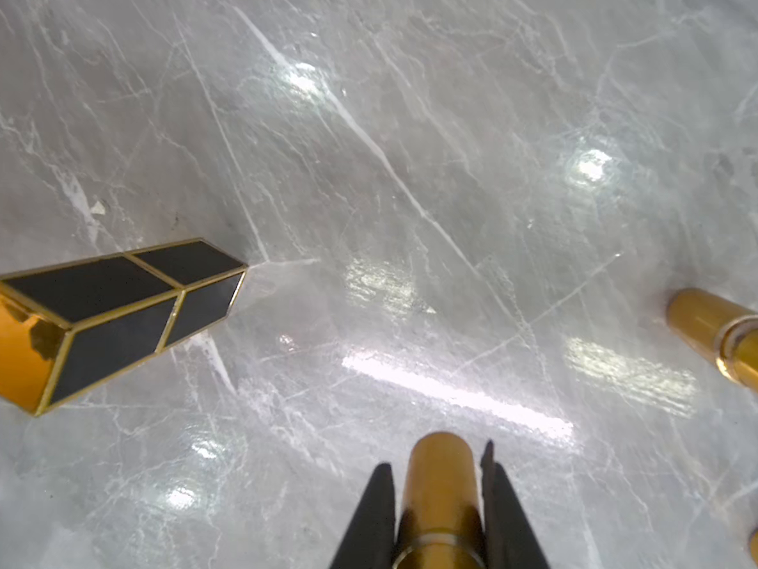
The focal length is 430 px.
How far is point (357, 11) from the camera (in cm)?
15.3
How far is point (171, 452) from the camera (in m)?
0.180
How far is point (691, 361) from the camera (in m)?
0.155
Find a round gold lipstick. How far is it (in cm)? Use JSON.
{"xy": [441, 484], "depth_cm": 9.2}
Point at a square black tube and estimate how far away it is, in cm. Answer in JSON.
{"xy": [105, 319], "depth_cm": 10.4}
